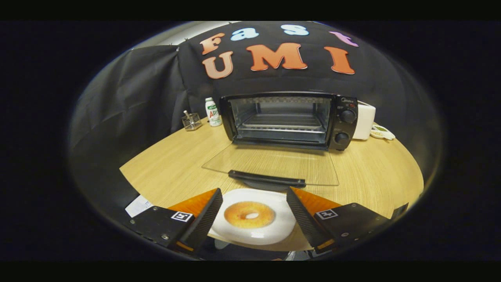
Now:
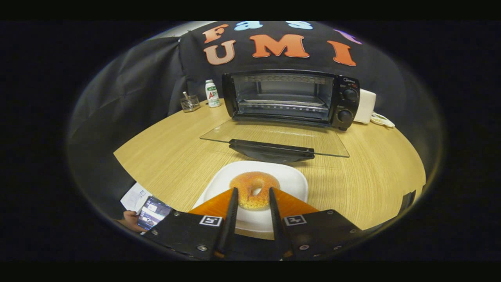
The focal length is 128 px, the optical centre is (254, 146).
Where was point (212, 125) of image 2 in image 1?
[213, 149]
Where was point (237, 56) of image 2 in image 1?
[236, 69]
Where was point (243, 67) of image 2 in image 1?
[242, 81]
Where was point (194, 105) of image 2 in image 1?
[196, 123]
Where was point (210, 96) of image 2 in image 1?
[210, 115]
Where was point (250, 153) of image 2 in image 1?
[248, 182]
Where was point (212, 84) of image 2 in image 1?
[212, 103]
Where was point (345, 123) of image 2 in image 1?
[342, 145]
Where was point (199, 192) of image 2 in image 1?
hidden
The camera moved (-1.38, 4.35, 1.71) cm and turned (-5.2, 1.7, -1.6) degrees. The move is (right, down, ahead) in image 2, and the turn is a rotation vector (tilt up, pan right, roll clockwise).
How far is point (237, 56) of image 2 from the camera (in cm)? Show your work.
Same point in image 1: (236, 69)
Lens distortion: too large to triangulate
Depth ≈ 69.1 cm
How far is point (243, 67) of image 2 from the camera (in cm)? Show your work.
Same point in image 1: (242, 81)
Lens distortion: too large to triangulate
Depth ≈ 75.3 cm
